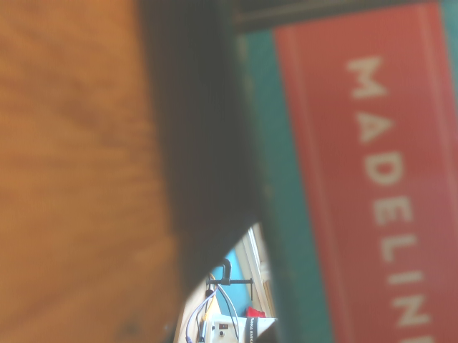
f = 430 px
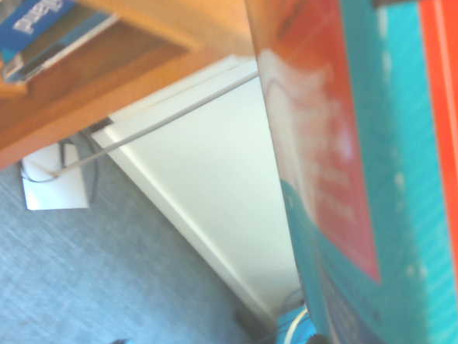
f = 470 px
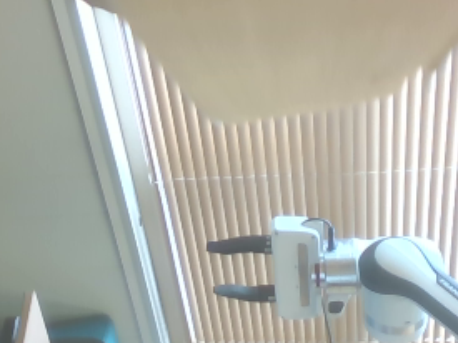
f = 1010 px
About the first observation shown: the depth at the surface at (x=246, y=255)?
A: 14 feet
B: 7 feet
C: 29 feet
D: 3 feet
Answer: B: 7 feet
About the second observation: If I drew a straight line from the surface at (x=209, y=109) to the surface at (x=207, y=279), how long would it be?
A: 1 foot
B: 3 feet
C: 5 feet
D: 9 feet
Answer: B: 3 feet
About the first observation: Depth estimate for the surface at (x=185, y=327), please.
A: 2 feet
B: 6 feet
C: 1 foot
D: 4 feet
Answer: D: 4 feet
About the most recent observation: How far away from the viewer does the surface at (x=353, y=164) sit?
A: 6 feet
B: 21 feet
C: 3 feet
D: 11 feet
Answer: A: 6 feet
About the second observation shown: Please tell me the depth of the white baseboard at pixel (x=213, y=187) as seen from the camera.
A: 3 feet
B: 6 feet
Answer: B: 6 feet
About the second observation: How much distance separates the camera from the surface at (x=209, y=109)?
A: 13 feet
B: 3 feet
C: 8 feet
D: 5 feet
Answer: D: 5 feet
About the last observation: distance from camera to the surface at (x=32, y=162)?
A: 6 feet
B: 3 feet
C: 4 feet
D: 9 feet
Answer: A: 6 feet
